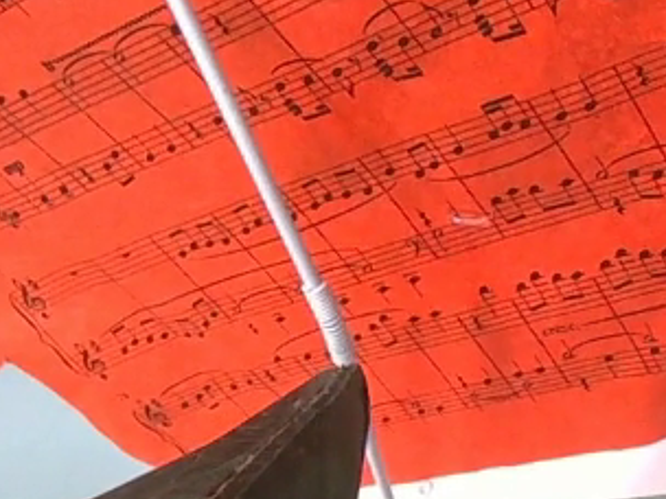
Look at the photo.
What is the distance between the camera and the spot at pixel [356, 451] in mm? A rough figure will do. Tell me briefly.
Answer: The depth is 147 millimetres.
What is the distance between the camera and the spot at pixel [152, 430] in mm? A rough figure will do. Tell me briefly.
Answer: The depth is 265 millimetres.
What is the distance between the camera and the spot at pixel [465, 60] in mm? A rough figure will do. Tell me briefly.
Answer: The depth is 157 millimetres.
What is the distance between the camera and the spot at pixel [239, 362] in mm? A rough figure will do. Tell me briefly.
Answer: The depth is 237 millimetres.
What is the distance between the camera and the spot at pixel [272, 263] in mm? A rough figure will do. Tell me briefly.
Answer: The depth is 211 millimetres.
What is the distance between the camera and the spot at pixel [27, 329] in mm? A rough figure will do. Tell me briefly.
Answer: The depth is 251 millimetres.
